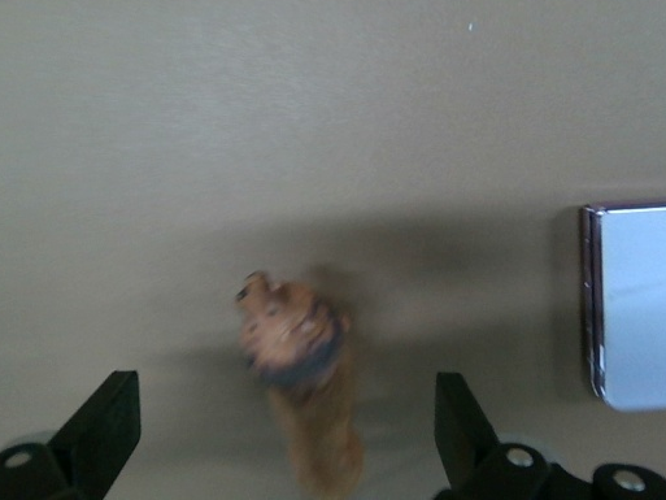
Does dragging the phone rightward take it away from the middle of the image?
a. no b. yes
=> b.
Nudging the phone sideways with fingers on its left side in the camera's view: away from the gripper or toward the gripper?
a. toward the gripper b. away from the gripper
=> b.
